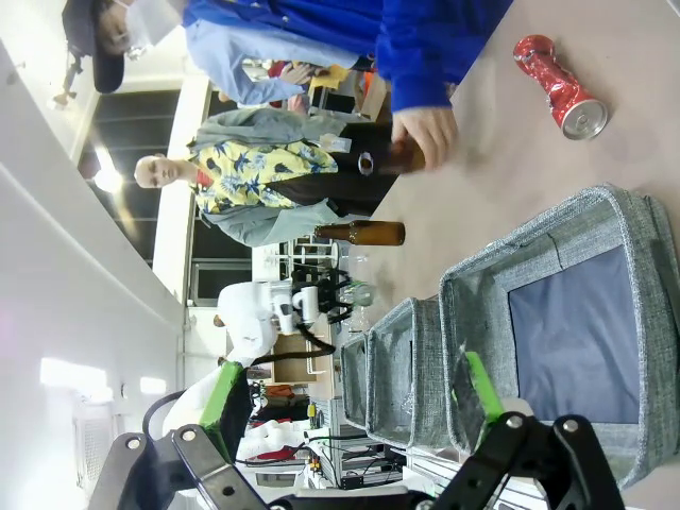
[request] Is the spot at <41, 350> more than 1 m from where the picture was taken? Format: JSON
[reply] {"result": true}
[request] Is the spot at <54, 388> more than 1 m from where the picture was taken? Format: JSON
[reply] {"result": true}
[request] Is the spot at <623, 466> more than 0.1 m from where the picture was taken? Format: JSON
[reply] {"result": true}
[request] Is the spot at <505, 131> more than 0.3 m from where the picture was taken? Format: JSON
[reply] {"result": true}
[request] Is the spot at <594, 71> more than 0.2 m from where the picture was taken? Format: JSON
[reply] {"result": true}
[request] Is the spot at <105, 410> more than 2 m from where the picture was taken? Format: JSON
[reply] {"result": true}
